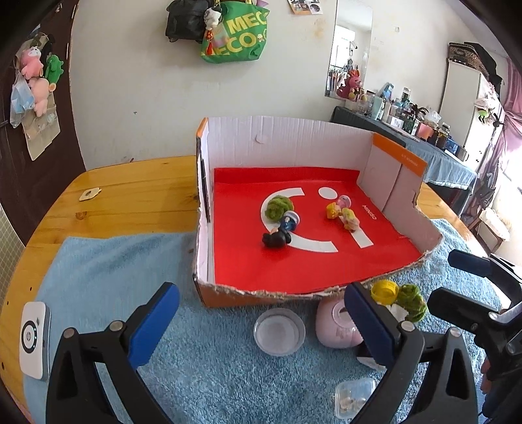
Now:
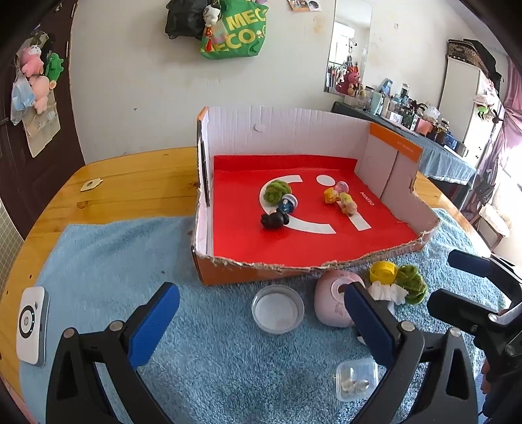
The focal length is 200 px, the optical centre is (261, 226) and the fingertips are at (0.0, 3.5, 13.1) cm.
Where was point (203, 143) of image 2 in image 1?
[203, 160]
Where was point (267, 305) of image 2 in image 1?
[269, 328]
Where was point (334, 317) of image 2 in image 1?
[335, 340]
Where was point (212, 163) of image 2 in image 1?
[212, 176]
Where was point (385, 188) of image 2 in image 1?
[388, 201]
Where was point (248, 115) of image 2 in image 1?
[249, 126]
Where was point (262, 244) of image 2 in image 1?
[263, 265]
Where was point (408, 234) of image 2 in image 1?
[411, 250]
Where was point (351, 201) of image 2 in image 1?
[354, 217]
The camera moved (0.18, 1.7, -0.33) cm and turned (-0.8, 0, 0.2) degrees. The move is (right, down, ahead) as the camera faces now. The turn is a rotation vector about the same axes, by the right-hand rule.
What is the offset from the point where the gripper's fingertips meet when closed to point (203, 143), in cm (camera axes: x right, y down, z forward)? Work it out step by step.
Match in image 1: (203, 160)
Lens distortion: too large to triangulate
Estimated depth ≈ 18.1 cm
Right of the camera ≈ -5.8 cm
Down from the camera ≈ -8.3 cm
Offset = (right, down, depth) - fingertips = (-5.8, -8.3, 18.1) - (0.0, 3.5, 13.1) = (-5.8, -11.8, 5.0) cm
Would the fingertips close on that exact spot? no
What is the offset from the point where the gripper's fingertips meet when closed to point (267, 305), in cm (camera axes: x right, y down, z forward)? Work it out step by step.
Match in image 1: (269, 328)
Lens distortion: too large to triangulate
Estimated depth ≈ 15.3 cm
Right of the camera ≈ 0.5 cm
Down from the camera ≈ 6.4 cm
Offset = (right, down, depth) - fingertips = (0.5, 6.4, 15.3) - (0.0, 3.5, 13.1) = (0.5, 2.9, 2.2) cm
Would the fingertips close on that exact spot? no
